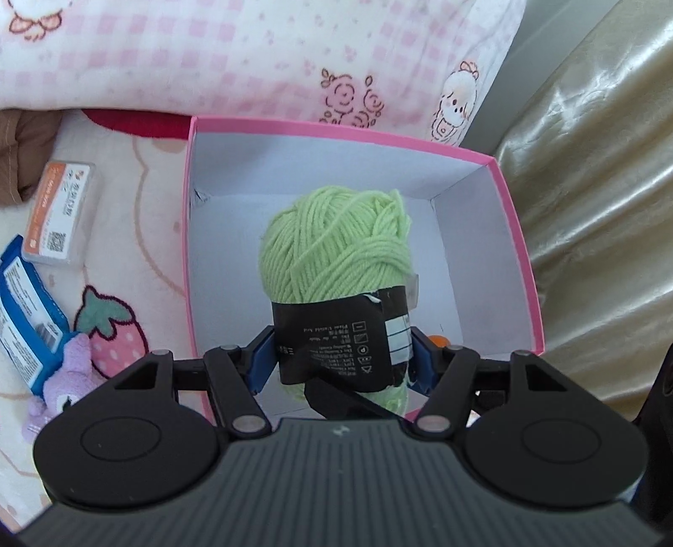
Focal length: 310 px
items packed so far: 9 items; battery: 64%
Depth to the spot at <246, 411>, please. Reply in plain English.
The range from the camera to the spot at <246, 411> is 6.4 cm.
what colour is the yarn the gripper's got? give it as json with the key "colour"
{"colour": "light green"}
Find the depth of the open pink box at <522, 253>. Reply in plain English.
As far as I can tell, the open pink box at <522, 253> is 26.8 cm from the camera.
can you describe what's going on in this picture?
a black gripper is holding a ball of yarn over an open box with pink edges. the box sits on a soft blanket with a strawberry on it, next to a pink and white checked fabric with cartoon designs. there's a small plastic case, a blue packet and a purple plush toy off to the left, and a shiny curtain-like fabric on the right.
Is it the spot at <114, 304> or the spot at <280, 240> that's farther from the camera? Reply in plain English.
Given the spot at <114, 304> and the spot at <280, 240>, the farther one from the lens is the spot at <114, 304>.
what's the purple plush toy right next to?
the blue packet
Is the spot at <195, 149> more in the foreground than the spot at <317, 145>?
yep
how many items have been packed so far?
9 items have been packed so far.
